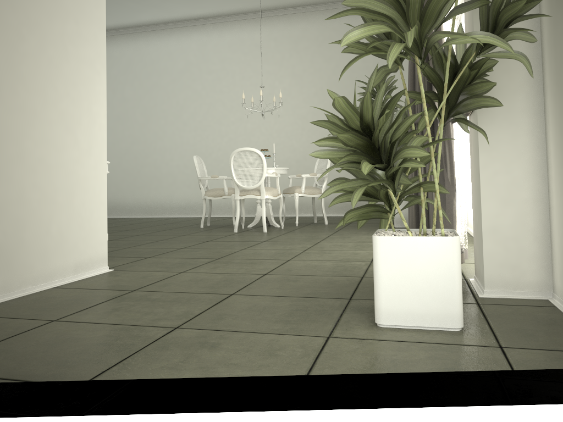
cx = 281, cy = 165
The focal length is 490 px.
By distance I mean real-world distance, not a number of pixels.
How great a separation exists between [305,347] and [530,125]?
5.06 feet

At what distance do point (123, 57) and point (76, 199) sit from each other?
312 inches

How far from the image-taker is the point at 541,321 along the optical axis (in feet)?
6.29

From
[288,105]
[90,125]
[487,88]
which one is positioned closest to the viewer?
[487,88]

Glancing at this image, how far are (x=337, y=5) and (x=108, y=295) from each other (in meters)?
7.77

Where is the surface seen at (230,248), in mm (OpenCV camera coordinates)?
(-475, 772, 4487)

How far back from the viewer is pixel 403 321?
186 cm

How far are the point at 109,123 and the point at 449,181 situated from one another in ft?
29.2

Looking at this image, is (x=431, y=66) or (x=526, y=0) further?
(x=431, y=66)

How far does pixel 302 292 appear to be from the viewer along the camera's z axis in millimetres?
2546

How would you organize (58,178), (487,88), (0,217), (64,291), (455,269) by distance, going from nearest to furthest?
(455,269) < (487,88) < (0,217) < (64,291) < (58,178)

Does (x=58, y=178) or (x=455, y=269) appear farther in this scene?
(x=58, y=178)

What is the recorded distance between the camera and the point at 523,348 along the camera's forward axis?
1.61m

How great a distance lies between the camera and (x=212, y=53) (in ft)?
32.1

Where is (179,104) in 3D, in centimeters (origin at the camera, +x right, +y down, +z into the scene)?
(-209, -124, 993)

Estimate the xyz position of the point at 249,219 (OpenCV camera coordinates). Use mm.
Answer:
(-561, 965, 8608)

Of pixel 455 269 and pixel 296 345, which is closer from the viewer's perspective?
pixel 296 345

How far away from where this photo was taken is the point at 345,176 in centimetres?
897

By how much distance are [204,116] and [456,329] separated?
8.41 metres

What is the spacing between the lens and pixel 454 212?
9.27 ft

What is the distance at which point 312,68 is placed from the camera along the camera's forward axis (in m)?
9.22

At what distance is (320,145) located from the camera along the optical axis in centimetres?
195

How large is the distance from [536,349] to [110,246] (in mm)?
4133
